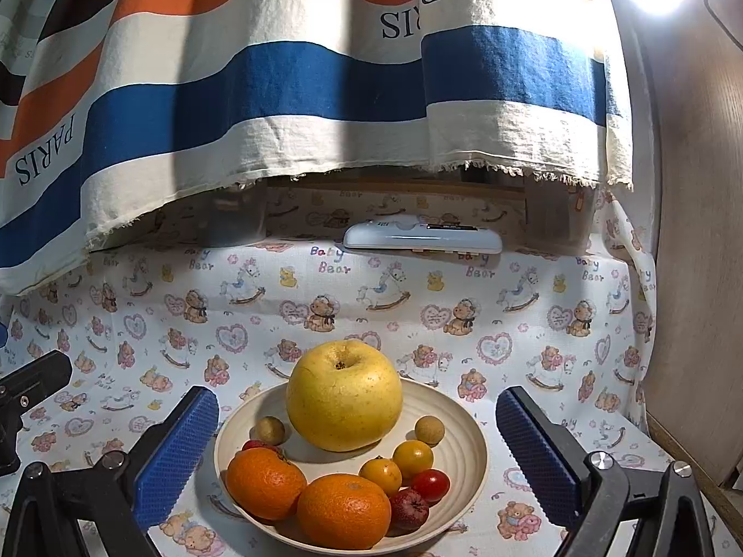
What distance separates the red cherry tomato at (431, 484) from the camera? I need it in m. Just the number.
0.179

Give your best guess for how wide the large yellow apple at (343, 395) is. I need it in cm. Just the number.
8.3

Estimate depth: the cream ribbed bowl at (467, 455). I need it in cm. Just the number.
21.8

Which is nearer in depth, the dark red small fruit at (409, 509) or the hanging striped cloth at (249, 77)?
dark red small fruit

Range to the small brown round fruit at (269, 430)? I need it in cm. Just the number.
23.4

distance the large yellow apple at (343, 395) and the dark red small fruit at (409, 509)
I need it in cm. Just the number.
8.5

